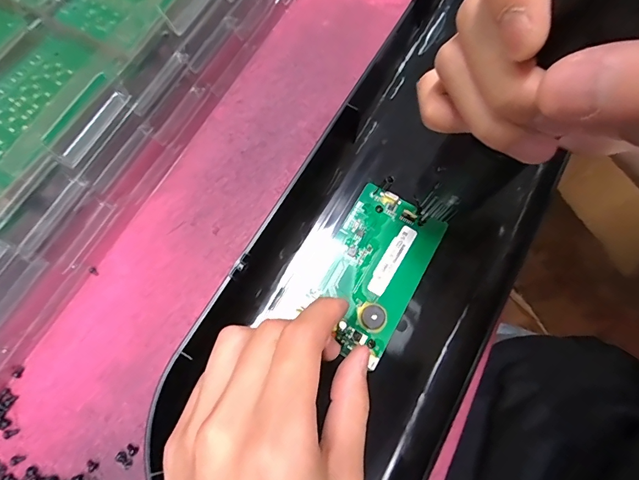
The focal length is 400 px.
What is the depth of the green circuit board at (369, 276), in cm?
25.3
